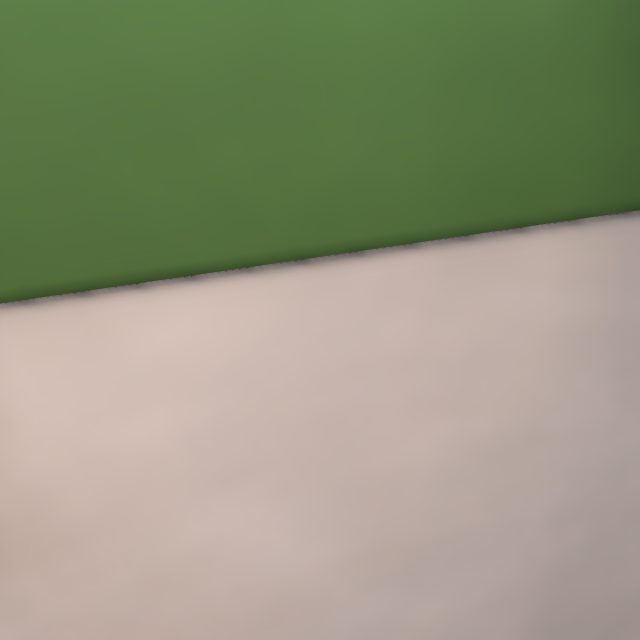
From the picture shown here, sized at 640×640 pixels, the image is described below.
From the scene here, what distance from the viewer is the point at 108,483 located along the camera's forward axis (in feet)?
0.814

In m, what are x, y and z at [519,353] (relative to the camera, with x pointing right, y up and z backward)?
(0.128, -0.021, -0.245)

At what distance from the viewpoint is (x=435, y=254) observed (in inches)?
8.37

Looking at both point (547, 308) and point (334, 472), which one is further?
point (334, 472)

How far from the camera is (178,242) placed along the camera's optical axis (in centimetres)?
18.5

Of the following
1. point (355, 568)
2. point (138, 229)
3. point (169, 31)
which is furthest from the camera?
point (355, 568)

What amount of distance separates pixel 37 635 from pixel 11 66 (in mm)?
386

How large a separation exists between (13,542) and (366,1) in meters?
0.375

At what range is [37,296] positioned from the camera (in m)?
0.192

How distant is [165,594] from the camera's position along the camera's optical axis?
0.966ft

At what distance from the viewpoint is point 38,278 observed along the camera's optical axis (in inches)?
7.26

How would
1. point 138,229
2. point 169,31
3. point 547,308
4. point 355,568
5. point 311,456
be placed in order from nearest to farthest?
point 169,31
point 138,229
point 547,308
point 311,456
point 355,568

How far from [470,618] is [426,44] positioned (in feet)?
1.465

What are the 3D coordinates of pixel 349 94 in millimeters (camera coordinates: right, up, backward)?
(13, 100, -169)

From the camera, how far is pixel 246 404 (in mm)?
237

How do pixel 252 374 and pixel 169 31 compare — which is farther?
pixel 252 374

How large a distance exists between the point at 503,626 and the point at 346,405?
30.8 centimetres

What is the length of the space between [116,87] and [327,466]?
0.241 metres

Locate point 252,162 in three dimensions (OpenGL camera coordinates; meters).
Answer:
(-0.031, 0.072, -0.175)

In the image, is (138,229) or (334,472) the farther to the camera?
(334,472)

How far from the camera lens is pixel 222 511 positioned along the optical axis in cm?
26.8

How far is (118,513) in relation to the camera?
0.259 m

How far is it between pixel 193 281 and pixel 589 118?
21.3 cm
